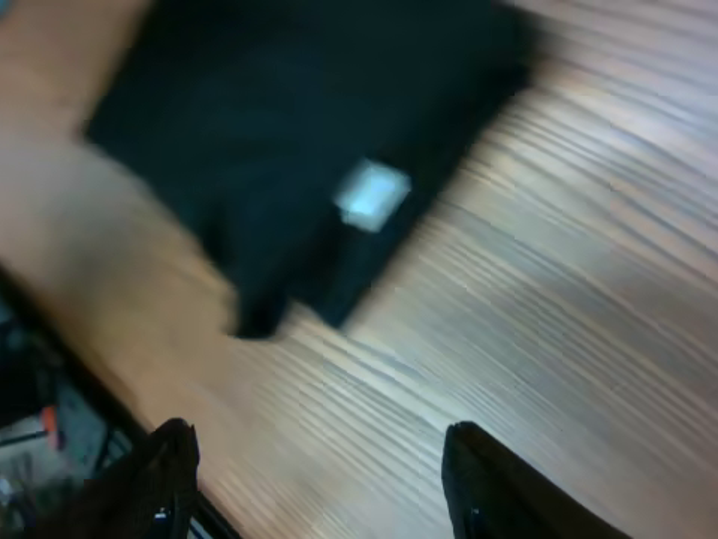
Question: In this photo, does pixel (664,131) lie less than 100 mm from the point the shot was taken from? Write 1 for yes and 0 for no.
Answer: 0

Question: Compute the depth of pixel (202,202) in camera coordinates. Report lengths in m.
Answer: Around 0.324 m.

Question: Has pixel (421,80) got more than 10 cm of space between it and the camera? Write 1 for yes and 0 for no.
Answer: 1

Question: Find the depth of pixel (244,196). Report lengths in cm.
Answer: Around 30.4 cm.

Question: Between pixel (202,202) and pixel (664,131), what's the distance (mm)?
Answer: Around 259 mm.

